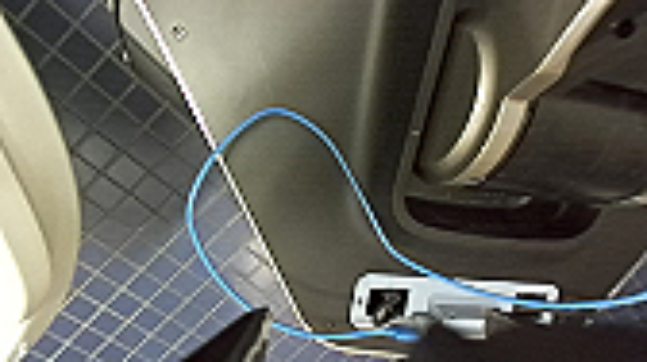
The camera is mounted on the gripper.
camera range to pixel (x=32, y=209) = 16.1 centimetres
straight-line distance pixel (x=471, y=98) to pixel (x=583, y=140) = 7.7 centimetres
depth at pixel (x=471, y=98) = 21.8 centimetres
estimated depth of pixel (x=394, y=286) = 32.4 centimetres
range pixel (x=394, y=286) to pixel (x=541, y=86) = 20.6 centimetres
pixel (x=121, y=98) range from camera = 54.5 centimetres
